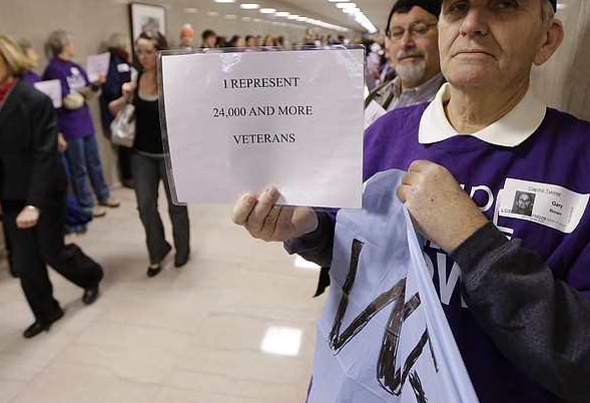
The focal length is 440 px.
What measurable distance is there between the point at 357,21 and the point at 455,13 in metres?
26.5

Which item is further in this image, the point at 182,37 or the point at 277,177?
the point at 182,37

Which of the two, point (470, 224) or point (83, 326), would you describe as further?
point (83, 326)

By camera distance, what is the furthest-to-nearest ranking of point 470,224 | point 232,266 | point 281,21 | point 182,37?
point 281,21 > point 182,37 > point 232,266 > point 470,224

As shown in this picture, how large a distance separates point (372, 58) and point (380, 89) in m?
6.36

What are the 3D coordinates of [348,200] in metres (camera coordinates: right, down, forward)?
(0.09, 0.00, 0.75)

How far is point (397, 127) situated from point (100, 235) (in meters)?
3.77

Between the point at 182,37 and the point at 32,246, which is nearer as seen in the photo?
the point at 32,246

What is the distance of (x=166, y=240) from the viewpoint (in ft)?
12.6

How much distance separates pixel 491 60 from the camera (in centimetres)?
81

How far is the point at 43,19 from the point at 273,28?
34.9 feet

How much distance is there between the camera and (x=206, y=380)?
7.80 ft

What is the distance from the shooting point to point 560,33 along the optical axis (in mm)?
854

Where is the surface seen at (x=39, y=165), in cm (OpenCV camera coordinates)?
(-139, -20, 241)

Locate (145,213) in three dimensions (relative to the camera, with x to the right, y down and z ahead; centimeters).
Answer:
(-112, 8, 331)

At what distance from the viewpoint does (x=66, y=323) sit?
285cm

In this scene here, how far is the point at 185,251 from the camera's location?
351 centimetres

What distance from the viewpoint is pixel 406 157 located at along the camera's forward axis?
93 cm

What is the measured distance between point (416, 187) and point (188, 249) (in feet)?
9.85

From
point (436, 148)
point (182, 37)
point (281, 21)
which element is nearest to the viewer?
point (436, 148)

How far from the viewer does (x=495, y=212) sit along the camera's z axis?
81 cm

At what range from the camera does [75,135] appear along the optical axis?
4.35 meters

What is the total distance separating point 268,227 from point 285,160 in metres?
0.16
